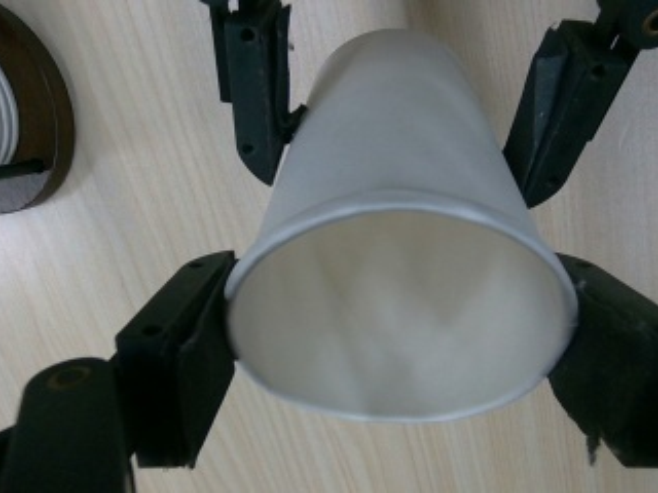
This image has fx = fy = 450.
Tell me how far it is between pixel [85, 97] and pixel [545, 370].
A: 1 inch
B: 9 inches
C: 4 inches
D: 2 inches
B
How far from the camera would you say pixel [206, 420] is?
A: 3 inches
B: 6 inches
A
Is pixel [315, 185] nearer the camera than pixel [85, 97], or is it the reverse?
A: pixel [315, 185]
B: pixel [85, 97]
A
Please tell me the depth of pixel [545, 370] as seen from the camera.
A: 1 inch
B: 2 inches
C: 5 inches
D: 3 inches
D
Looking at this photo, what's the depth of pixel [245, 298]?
3 inches
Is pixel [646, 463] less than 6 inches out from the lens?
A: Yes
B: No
A
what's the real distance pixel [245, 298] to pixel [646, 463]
3 inches
